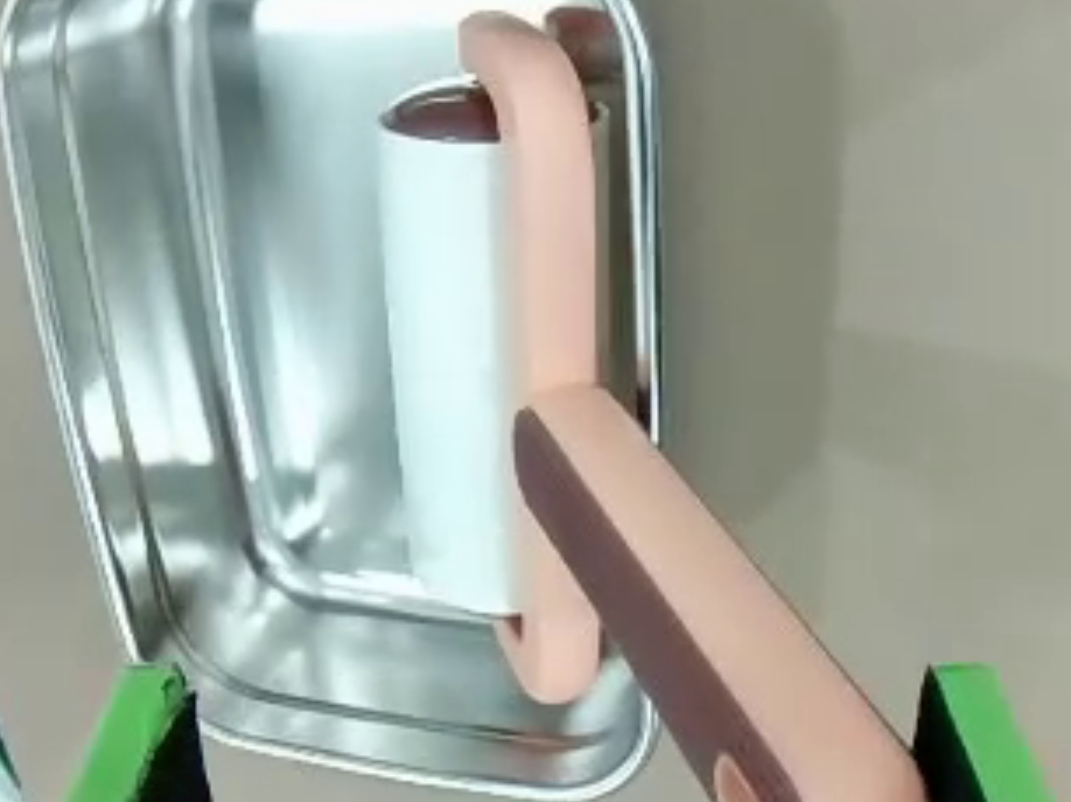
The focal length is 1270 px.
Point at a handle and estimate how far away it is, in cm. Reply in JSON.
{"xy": [817, 793], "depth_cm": 12.9}
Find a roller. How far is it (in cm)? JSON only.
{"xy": [547, 509], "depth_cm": 20.2}
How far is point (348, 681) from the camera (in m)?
0.295
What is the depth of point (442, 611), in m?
0.309
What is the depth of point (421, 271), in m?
0.228
